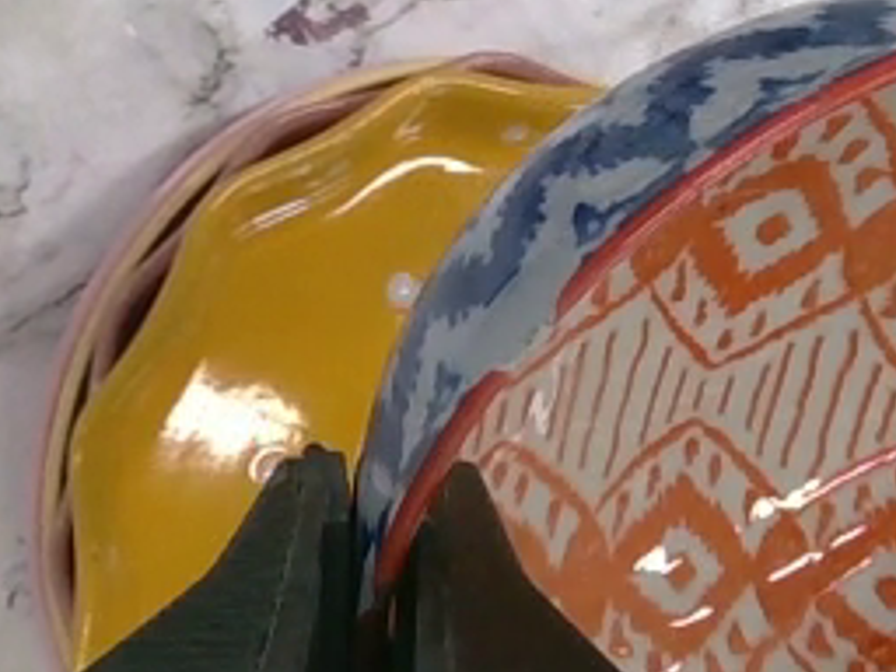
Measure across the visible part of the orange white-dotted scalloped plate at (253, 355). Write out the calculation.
Physical size: about 13.1 cm
Edges: (71, 634), (449, 70)
Apparent size = sqrt((449 - 71)^2 + (634 - 70)^2) = 679 px
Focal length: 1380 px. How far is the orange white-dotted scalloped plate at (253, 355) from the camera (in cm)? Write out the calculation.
Distance from the camera = focal length * physical size / apparent size = 1380 * 13.1 / 679 = 26.6 cm
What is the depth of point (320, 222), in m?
0.277
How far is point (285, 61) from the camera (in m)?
0.326
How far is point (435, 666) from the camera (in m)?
0.087
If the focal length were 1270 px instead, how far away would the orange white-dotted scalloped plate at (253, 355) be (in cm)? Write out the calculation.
Distance from the camera = focal length * physical size / apparent size = 1270 * 13.1 / 679 = 24.5 cm
